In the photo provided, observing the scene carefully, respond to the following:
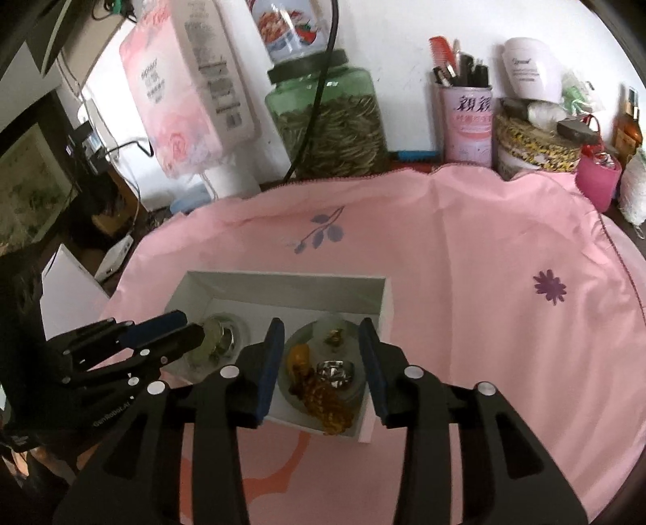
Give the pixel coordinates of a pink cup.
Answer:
(598,178)

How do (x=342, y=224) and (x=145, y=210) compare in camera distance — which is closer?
(x=342, y=224)

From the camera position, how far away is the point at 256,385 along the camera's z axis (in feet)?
0.235

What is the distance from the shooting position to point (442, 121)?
0.696 feet

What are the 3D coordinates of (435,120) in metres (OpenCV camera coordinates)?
(0.142, -0.178, 0.246)

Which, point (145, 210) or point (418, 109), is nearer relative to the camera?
point (418, 109)

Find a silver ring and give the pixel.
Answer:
[335, 372]

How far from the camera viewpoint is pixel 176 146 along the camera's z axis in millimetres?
251

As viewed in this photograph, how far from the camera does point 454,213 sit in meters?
0.214

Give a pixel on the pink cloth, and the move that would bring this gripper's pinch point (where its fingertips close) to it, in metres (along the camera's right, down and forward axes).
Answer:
(464,263), offset (0.116, -0.038, 0.049)

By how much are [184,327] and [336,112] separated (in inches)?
8.67

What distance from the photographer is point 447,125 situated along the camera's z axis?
0.205 meters

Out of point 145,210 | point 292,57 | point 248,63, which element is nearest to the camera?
point 292,57

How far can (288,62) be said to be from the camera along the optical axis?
0.171 meters

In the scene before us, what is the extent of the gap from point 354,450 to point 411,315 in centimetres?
10.1

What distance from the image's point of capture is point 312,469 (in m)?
0.116

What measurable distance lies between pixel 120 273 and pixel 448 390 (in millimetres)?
571

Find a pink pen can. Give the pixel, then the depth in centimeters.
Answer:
(466, 121), 18.3 centimeters

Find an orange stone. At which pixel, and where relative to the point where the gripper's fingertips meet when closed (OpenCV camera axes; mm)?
(297, 358), offset (-16, 21, 17)

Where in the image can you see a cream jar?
[533,69]

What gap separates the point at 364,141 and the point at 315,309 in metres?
0.167

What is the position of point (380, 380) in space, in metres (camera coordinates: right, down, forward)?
(0.019, 0.037, 0.071)

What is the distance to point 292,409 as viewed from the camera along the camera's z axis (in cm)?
14.7
